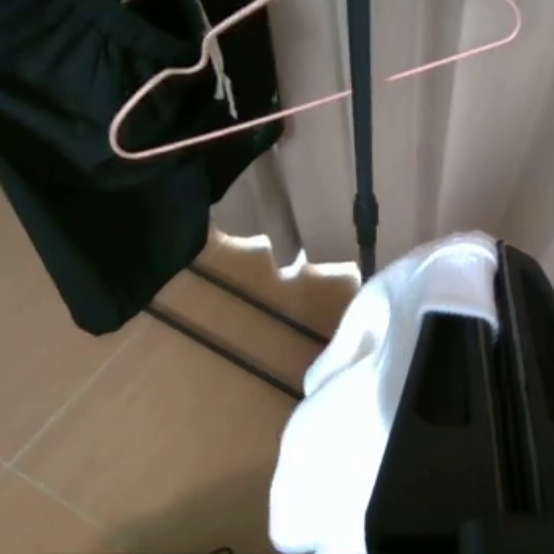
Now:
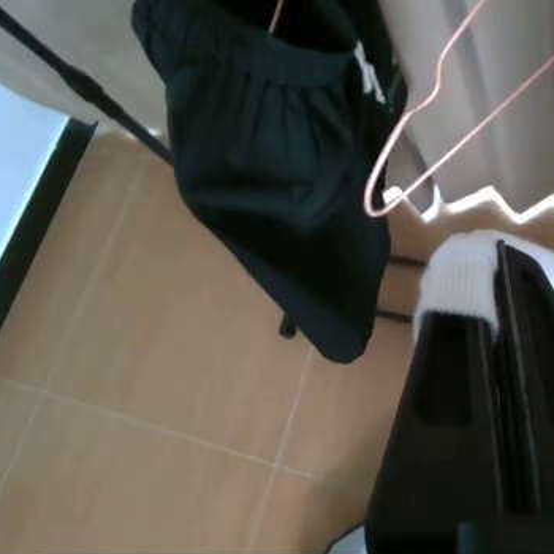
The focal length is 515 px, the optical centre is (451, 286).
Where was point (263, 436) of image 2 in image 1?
[11, 429]
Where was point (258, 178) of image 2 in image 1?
[45, 98]
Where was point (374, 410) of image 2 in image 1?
[149, 438]
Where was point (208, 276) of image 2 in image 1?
hidden
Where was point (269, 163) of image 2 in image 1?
[63, 92]
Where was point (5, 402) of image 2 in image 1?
out of view
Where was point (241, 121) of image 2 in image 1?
[47, 42]
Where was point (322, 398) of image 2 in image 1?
[99, 408]
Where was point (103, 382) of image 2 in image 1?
out of view
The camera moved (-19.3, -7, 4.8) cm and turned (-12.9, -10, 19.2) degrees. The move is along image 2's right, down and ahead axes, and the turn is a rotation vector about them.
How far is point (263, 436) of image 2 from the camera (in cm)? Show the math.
Same point in image 1: (11, 429)
Lens distortion: too large to triangulate
Estimated depth ≈ 141.0 cm
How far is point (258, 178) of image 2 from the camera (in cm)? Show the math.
Same point in image 1: (45, 98)
Lens distortion: too large to triangulate
Estimated depth ≈ 48.3 cm
